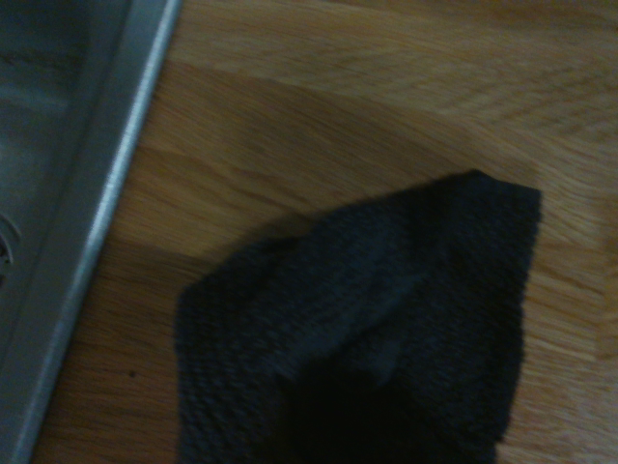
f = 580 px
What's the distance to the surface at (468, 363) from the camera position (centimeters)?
24.6cm

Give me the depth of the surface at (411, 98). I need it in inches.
11.7in

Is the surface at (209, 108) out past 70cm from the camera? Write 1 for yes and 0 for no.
0

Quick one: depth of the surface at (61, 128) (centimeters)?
30.1cm

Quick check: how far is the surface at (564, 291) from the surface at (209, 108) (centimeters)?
19.5cm

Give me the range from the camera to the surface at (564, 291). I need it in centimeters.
26.6cm

